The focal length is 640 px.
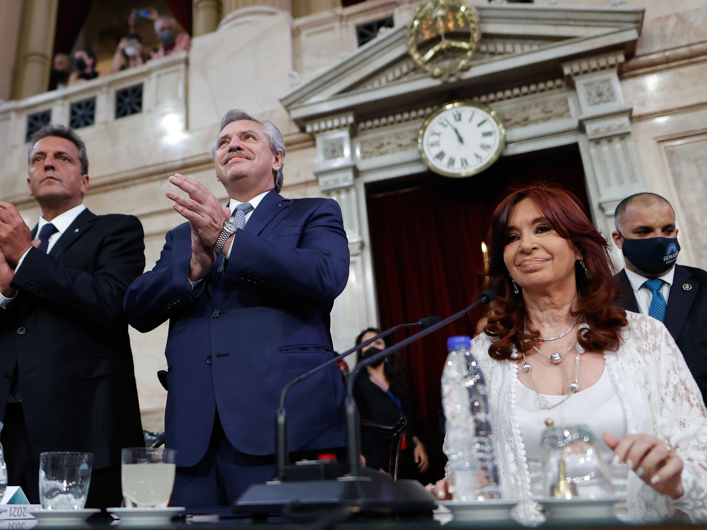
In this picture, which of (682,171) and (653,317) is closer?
(653,317)

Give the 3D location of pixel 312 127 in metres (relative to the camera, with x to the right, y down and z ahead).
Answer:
(-0.32, -1.07, 5.00)

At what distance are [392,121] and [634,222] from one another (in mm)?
2666

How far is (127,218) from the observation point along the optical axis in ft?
6.89

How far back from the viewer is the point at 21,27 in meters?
8.34

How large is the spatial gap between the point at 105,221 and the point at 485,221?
3.39 metres

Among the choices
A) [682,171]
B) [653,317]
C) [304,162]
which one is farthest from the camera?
[304,162]

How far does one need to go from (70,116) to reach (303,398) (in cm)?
571

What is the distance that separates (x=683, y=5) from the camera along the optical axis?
459 cm

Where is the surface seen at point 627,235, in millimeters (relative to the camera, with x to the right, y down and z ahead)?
(1093, -118, 2630)

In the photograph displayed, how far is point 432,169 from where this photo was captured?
4.73m

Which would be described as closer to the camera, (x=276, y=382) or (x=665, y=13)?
(x=276, y=382)

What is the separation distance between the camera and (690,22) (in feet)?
14.8

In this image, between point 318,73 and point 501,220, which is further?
point 318,73

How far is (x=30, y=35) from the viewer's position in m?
8.23

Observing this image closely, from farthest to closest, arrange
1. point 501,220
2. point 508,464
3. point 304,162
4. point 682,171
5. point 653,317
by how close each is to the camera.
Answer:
point 304,162 > point 682,171 > point 653,317 > point 501,220 > point 508,464

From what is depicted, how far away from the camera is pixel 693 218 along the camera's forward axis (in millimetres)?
4152

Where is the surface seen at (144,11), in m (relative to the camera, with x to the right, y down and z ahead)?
(-2.30, -2.79, 7.01)

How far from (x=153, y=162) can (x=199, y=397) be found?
4.40 meters

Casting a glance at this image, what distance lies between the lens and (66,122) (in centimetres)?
616

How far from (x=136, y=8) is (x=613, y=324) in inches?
439

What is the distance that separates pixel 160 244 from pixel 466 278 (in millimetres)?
2492

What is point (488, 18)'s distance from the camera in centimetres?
478
